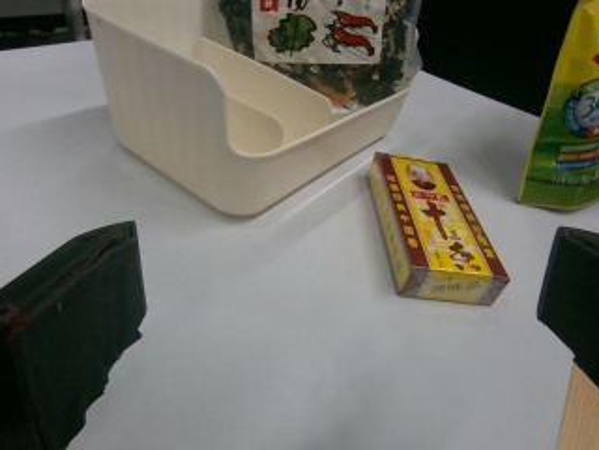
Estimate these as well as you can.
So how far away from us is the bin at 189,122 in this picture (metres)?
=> It's 0.216 m away.
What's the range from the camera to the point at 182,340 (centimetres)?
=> It's roughly 18.2 cm from the lens.
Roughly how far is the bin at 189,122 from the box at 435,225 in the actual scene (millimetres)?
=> approx 152 mm
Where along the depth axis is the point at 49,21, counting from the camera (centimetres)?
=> Approximately 181.9 cm.
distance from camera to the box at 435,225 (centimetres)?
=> The box at 435,225 sits about 24.3 cm away.
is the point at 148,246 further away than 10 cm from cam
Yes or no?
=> Yes
